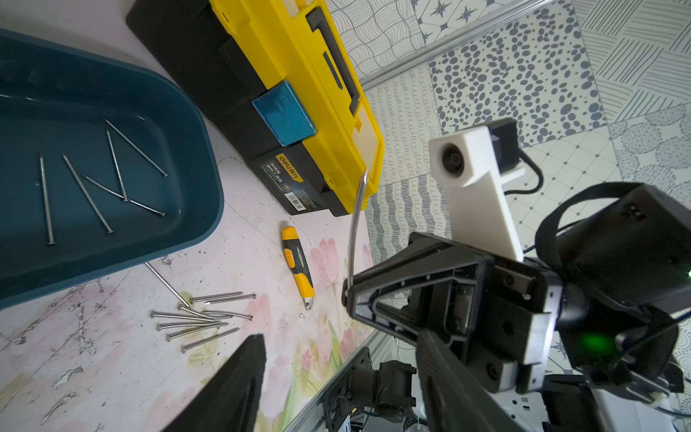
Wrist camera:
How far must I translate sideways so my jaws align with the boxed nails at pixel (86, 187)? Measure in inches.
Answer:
Left 9.4 in
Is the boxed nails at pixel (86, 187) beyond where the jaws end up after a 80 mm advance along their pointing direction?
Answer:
Yes
